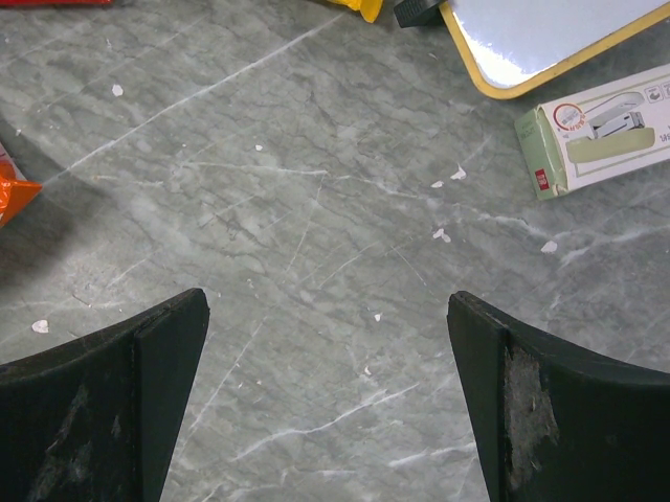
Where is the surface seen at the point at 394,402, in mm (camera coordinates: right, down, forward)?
(34, 102, 271)

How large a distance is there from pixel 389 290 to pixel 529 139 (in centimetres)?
12.9

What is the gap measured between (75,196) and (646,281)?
1.252ft

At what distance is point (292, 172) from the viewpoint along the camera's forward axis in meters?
0.267

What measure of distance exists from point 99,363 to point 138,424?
2.5 cm

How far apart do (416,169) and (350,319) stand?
0.107m

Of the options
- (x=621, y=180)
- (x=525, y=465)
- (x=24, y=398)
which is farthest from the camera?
(x=621, y=180)

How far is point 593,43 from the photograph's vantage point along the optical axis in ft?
0.707

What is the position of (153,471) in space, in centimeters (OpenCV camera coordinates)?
(-4.9, 5.8, 10.5)

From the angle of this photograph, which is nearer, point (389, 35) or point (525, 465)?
point (525, 465)

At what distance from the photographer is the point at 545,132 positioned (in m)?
0.238

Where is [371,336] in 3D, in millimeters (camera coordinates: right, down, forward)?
(18, 58, 270)

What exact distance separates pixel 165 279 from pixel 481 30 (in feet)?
0.806

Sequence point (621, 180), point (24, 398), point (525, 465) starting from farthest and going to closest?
1. point (621, 180)
2. point (525, 465)
3. point (24, 398)

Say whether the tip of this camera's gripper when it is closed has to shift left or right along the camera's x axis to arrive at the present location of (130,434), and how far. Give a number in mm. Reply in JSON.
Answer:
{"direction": "left", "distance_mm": 45}

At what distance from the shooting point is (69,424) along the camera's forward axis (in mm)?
71

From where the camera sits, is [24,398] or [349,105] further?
[349,105]

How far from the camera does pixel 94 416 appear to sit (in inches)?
3.10

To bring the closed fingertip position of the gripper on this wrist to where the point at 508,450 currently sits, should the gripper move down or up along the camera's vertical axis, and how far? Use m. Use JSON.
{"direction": "down", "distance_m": 0.032}

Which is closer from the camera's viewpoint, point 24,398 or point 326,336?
point 24,398

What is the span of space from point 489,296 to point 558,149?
3.94 inches

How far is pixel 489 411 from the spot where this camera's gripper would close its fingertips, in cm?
6.4

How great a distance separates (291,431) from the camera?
0.882ft

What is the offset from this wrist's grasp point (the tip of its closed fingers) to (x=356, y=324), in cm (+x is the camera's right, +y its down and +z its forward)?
(1.2, 3.3, 12.0)

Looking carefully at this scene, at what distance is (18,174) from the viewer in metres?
0.242

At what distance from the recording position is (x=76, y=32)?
0.262m

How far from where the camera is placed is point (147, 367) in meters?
0.100
